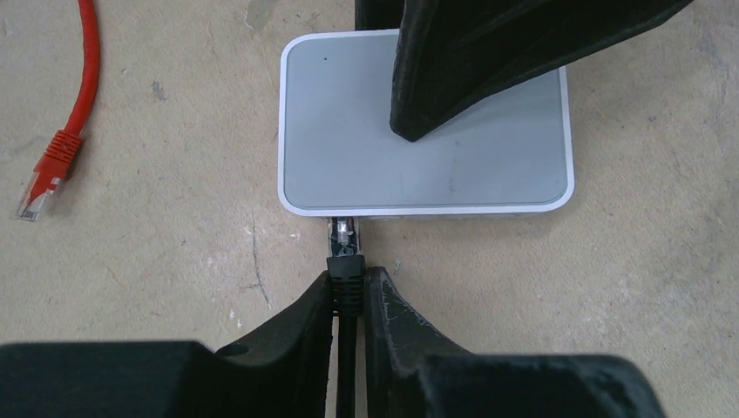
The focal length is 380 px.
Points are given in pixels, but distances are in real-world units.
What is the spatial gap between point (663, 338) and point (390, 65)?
0.467 ft

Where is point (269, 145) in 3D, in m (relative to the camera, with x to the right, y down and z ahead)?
(-0.046, -0.029, 0.164)

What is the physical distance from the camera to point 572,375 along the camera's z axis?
3.2 cm

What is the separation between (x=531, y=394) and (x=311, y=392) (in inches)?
2.70

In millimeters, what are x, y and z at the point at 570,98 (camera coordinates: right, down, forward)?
(79, -46, 151)

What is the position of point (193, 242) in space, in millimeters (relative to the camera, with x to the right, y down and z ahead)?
(-80, 13, 163)

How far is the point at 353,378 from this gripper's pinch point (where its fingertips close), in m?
0.04

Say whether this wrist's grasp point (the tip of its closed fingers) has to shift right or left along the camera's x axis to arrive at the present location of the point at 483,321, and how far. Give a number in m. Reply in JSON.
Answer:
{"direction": "right", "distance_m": 0.050}

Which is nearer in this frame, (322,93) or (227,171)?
(322,93)

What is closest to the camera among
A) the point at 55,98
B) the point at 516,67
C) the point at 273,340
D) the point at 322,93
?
the point at 273,340

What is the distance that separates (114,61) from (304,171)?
0.12 m

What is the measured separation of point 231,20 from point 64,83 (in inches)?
3.47

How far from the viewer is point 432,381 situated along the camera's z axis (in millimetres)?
36

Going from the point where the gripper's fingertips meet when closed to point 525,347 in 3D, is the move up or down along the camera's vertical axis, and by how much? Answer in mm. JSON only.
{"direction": "down", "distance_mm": 28}

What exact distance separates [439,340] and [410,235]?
7.5cm

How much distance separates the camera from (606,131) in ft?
0.48

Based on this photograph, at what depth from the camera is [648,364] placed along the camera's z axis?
0.449ft

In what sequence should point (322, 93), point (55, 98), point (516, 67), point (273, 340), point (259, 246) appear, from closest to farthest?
point (273, 340) → point (516, 67) → point (322, 93) → point (259, 246) → point (55, 98)

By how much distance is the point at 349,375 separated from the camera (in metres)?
0.13

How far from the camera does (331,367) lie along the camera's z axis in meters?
0.15

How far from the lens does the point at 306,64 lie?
138mm

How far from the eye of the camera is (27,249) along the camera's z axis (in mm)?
172

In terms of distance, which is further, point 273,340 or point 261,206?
point 261,206

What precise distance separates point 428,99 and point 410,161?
0.03 metres

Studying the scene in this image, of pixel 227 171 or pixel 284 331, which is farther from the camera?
pixel 227 171

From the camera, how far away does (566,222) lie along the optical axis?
0.478 feet

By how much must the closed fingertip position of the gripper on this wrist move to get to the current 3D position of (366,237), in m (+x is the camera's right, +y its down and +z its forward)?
(0.004, -0.014, 0.006)
